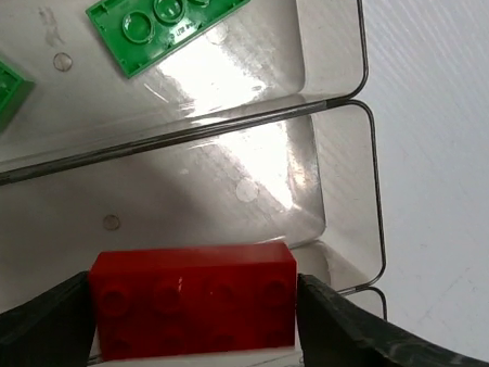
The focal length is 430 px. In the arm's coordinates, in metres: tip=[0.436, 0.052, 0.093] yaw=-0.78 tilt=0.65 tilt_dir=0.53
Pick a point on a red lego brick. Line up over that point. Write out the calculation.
Red lego brick: pixel (220, 299)
Spot straight below the gripper: (195, 283)
Gap right in the image: about 0.006 m
Gap up in the image: about 0.000 m
Image right, in the arm's axes = (cos(yaw), sin(yaw)) = (cos(-0.78), sin(-0.78)) = (0.711, -0.703)
Image up, in the arm's axes = (-sin(yaw), cos(yaw)) = (0.703, 0.711)
Move = gap right * image right + gap up * image up = 0.006 * (0.711, -0.703) + 0.000 * (0.703, 0.711) = (0.004, -0.004) m
Goal = tip + move = (0.436, 0.052) + (0.004, -0.004) = (0.440, 0.048) m
Distance to move = sqrt(0.004^2 + (-0.004)^2) = 0.006 m
Lined up already (within 0.02 m)? 0.006 < 0.02, so yes
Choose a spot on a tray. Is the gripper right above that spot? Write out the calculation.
Tray: pixel (278, 58)
Spot straight below the gripper: (195, 283)
Gap right in the image: about 0.052 m
Gap up in the image: about 0.085 m
Image right, in the arm's axes = (cos(yaw), sin(yaw)) = (cos(-0.78), sin(-0.78)) = (0.711, -0.703)
Image up, in the arm's axes = (-sin(yaw), cos(yaw)) = (0.703, 0.711)
Move = gap right * image right + gap up * image up = 0.052 * (0.711, -0.703) + 0.085 * (0.703, 0.711) = (0.097, 0.024) m
Goal = tip + move = (0.436, 0.052) + (0.097, 0.024) = (0.533, 0.076) m
Distance to move = sqrt(0.097^2 + 0.024^2) = 0.100 m
Lined up (within 0.02 m)? 0.100 >= 0.02, so no
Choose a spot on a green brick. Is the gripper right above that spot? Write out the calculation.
Green brick: pixel (162, 9)
Spot straight below the gripper: (195, 283)
Gap right in the image: about -0.004 m
Gap up in the image: about 0.103 m
Image right, in the arm's axes = (cos(yaw), sin(yaw)) = (cos(-0.78), sin(-0.78)) = (0.711, -0.703)
Image up, in the arm's axes = (-sin(yaw), cos(yaw)) = (0.703, 0.711)
Move = gap right * image right + gap up * image up = -0.004 * (0.711, -0.703) + 0.103 * (0.703, 0.711) = (0.070, 0.076) m
Goal = tip + move = (0.436, 0.052) + (0.070, 0.076) = (0.506, 0.128) m
Distance to move = sqrt(0.070^2 + 0.076^2) = 0.103 m
Lined up (within 0.02 m)? 0.103 >= 0.02, so no
